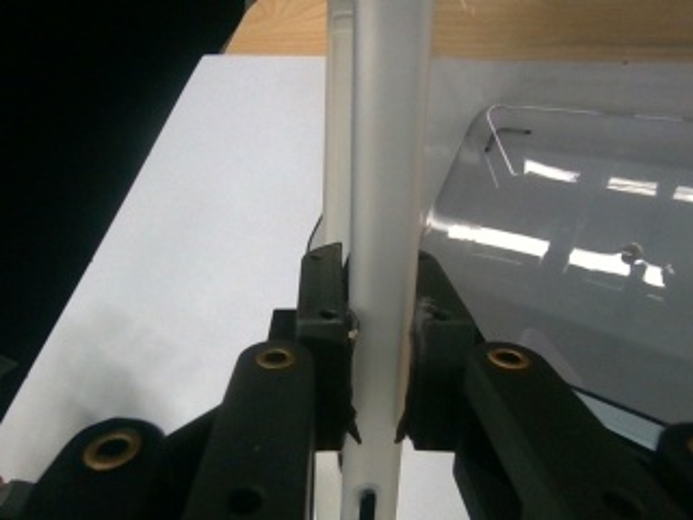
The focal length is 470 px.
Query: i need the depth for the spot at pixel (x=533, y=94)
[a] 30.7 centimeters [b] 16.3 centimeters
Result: [a] 30.7 centimeters
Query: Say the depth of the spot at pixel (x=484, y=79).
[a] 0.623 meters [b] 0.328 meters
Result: [b] 0.328 meters
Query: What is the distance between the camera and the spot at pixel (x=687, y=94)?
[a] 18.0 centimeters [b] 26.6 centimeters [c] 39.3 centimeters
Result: [b] 26.6 centimeters
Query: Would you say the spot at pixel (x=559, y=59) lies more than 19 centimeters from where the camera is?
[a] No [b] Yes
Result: [b] Yes
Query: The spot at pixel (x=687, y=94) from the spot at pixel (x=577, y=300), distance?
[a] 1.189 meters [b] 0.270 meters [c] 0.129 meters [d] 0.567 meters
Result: [c] 0.129 meters
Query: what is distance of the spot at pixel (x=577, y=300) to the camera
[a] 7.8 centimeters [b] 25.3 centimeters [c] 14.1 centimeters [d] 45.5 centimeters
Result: [b] 25.3 centimeters
